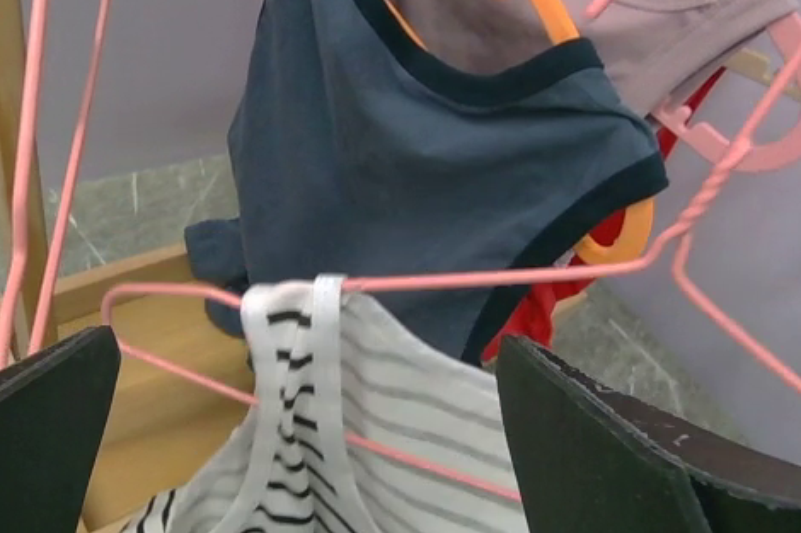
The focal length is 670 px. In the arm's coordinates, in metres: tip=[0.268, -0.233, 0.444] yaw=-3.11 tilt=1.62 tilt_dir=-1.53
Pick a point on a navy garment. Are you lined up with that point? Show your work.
Navy garment: pixel (386, 160)
Where the gripper would land if lowered straight down: below the picture
Offset right in the picture ≈ 0.066 m
Offset up in the picture ≈ 0.226 m
Picture right, in the arm's axes = (cos(yaw), sin(yaw)) = (cos(-3.11), sin(-3.11)) = (-1.000, -0.032)
Picture up, in the arm's axes = (-sin(yaw), cos(yaw)) = (0.032, -1.000)
Move = offset right × picture right + offset up × picture up = 0.066 × (-1.000, -0.032) + 0.226 × (0.032, -1.000) = (-0.059, -0.228) m
Target = tip + move = (0.268, -0.233) + (-0.059, -0.228) = (0.209, -0.461) m
Distance to move = √((-0.059)² + (-0.228)²) = 0.236 m
Lined up (within 0.02 m)? 0.236 ≥ 0.02, so no
